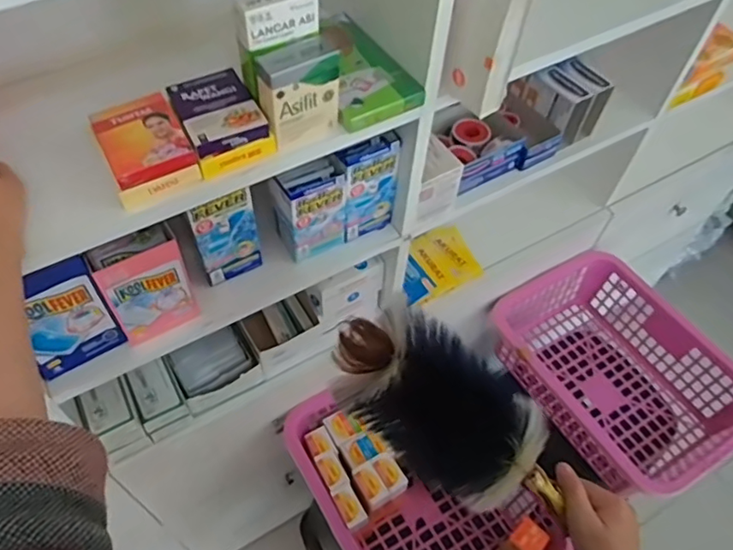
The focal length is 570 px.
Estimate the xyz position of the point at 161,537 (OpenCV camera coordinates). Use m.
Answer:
(-0.451, 0.576, 1.232)

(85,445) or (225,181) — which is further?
(225,181)

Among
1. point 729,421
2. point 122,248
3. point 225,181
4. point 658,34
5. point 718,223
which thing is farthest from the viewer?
point 718,223

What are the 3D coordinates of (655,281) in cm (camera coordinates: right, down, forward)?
(87.2, 1.9, 180.3)

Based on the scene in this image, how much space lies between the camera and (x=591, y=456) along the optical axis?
42.27 inches

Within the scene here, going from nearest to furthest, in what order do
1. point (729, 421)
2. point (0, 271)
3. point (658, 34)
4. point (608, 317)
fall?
1. point (0, 271)
2. point (658, 34)
3. point (729, 421)
4. point (608, 317)

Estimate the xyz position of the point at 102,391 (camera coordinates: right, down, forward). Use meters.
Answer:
(-0.354, 0.155, 0.746)

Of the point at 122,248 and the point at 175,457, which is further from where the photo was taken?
the point at 175,457

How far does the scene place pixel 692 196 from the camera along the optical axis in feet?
5.466

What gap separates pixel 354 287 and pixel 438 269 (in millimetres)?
189

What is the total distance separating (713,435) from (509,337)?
403mm

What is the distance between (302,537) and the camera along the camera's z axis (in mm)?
1361

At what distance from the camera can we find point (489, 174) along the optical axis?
82.9 cm

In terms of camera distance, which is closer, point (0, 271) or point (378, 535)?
point (0, 271)

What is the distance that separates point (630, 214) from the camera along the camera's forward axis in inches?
68.73

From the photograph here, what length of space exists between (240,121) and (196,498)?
1.042 metres

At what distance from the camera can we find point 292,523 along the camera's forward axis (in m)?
1.390

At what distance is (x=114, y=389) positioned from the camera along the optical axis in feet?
2.447

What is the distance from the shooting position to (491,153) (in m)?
0.810

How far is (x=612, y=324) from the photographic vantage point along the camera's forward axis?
1.231 meters

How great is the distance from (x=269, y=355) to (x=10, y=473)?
0.560m

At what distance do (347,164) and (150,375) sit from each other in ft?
1.372

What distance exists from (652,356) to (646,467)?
21.9cm
